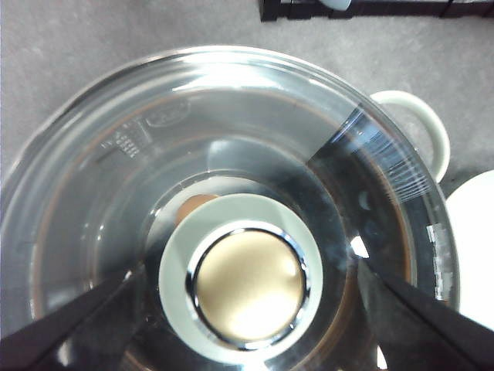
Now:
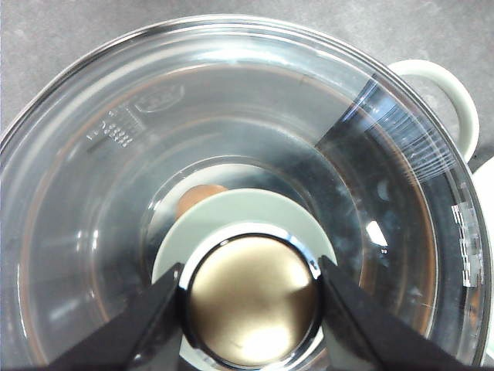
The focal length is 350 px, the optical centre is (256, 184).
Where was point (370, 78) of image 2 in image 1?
[356, 106]
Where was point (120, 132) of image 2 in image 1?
[129, 143]
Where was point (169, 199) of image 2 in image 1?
[169, 207]
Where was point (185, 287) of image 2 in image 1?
[192, 272]
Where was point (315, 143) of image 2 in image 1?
[305, 161]
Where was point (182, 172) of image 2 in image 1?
[182, 184]
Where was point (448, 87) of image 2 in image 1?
[423, 115]
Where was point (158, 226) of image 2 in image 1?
[158, 231]
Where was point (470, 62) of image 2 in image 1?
[448, 95]
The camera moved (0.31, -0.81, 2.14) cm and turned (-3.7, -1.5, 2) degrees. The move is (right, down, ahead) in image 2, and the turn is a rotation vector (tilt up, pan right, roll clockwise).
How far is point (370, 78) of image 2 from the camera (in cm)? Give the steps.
Match in image 1: (356, 106)
Lens distortion: small
Corrected for the turn = (356, 106) rotated by (3.7, 1.5, -2) degrees = (365, 77)
Parallax in x = 365 − 370 = -5 px, too small to triangulate
Depth ≈ 17.4 cm
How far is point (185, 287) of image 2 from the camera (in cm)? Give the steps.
Match in image 1: (192, 272)
Lens distortion: small
Corrected for the turn = (192, 272) rotated by (3.7, 1.5, -2) degrees = (205, 250)
Parallax in y = 250 − 287 = -37 px
Pixels from centre = 250 − 184 = 66 px
Depth = (focal length × move down − pixels from centre × move ahead) ÷ parallax = (350 × (-0.81) − 66 × 2.14) ÷ (-37) = (-283.5 − 141.24) ÷ (-37) = -424.74 ÷ (-37) = 11.5 cm
